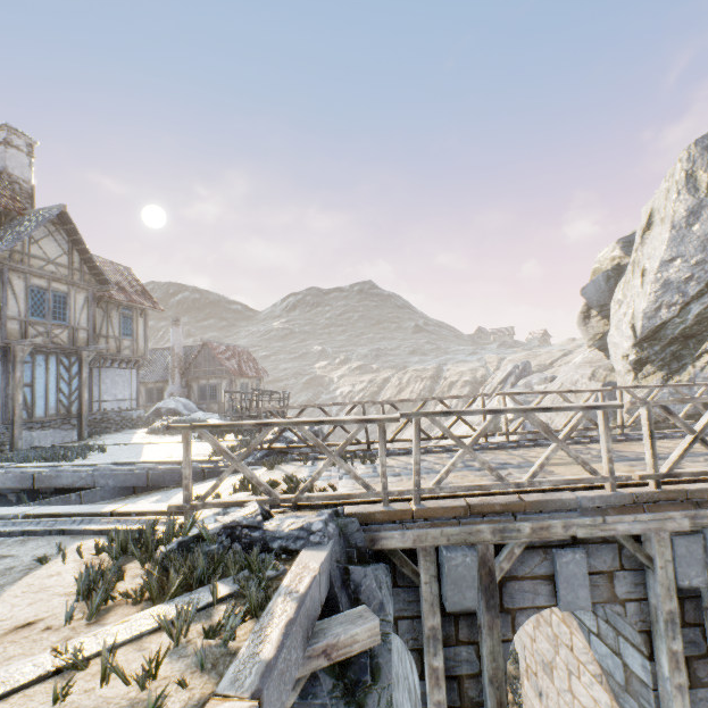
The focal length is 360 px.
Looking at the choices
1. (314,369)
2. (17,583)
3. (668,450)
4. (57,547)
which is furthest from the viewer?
(314,369)

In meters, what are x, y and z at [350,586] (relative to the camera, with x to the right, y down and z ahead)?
(-0.04, 2.51, 3.88)

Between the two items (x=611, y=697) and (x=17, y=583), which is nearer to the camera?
(x=17, y=583)

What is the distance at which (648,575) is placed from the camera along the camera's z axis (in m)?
4.75

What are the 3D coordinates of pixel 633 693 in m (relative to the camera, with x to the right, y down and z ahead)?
(3.85, 4.70, 4.99)

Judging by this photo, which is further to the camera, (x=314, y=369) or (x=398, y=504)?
(x=314, y=369)

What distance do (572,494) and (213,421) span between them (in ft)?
55.4

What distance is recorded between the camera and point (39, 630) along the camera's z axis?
2796mm

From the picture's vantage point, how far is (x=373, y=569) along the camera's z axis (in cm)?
412

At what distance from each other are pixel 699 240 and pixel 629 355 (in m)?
6.18

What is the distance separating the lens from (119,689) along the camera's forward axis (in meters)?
2.18

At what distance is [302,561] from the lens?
355cm

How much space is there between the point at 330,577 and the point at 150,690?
2005mm

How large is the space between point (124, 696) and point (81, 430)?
17256mm

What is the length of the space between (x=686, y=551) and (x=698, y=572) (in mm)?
282

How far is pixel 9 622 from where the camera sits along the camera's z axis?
9.58ft

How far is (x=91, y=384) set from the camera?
18.5 m

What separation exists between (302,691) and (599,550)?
4062 mm

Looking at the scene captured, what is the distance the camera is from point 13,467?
9490 mm

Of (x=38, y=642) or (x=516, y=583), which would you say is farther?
(x=516, y=583)

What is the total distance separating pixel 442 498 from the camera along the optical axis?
499cm

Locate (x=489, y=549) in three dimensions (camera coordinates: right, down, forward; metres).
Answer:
(1.70, 2.46, 4.55)

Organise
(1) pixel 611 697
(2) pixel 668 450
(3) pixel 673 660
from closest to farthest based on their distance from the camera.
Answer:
(3) pixel 673 660 < (1) pixel 611 697 < (2) pixel 668 450
